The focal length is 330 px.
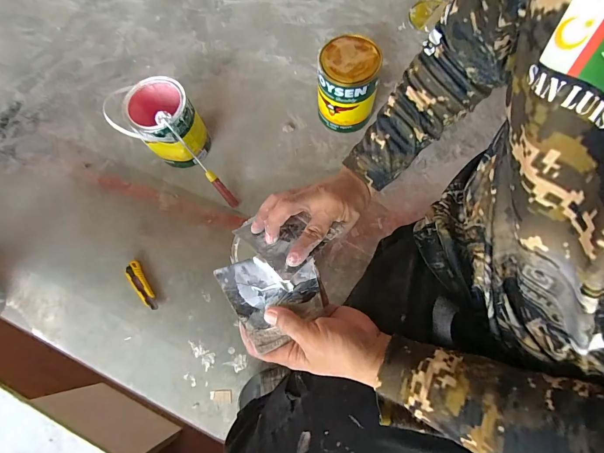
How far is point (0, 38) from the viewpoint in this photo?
1.143m

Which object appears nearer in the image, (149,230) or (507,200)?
(507,200)

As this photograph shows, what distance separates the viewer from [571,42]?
0.187 m

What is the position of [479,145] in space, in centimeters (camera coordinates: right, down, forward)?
(49.7, -22.6, 93.0)

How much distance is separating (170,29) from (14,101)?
1.860ft

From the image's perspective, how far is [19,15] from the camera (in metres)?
1.181

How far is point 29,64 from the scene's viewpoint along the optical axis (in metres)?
1.129

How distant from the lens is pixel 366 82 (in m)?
0.817

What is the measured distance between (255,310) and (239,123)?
2.620 feet

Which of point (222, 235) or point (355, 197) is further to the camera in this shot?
point (222, 235)

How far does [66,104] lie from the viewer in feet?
3.522

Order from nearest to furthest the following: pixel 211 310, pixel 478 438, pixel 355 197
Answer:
pixel 478 438 < pixel 355 197 < pixel 211 310

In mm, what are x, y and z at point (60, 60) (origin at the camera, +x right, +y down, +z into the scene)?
(-830, -570, 1137)

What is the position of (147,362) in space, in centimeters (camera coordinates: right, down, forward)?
(-38.3, 33.6, 81.9)

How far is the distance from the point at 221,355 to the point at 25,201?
0.753 metres

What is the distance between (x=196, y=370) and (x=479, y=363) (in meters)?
0.692

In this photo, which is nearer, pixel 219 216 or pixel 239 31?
pixel 219 216

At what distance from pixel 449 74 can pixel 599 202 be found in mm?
241

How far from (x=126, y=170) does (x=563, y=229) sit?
1068mm

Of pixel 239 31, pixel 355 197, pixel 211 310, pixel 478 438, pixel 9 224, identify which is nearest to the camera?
pixel 478 438

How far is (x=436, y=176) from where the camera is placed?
0.920m

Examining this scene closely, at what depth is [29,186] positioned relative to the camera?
999 mm

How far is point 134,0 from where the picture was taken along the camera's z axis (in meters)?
1.220
